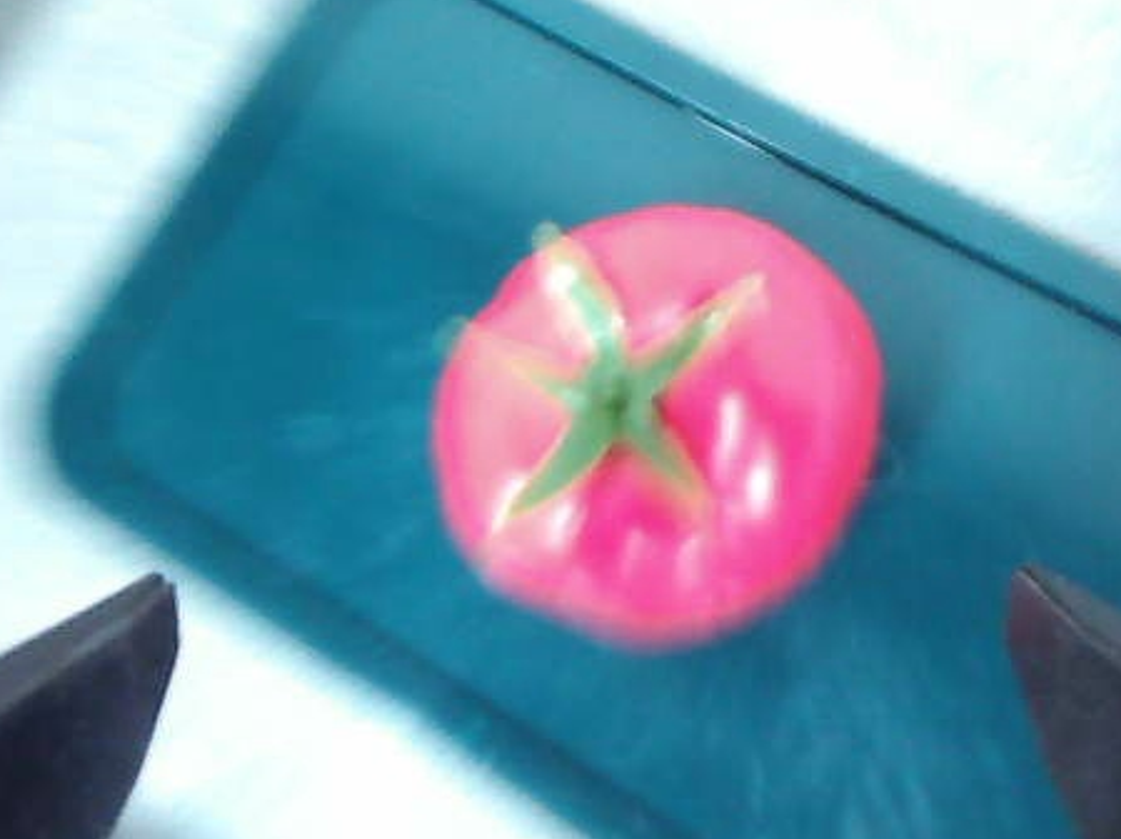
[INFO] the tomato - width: 0.074m
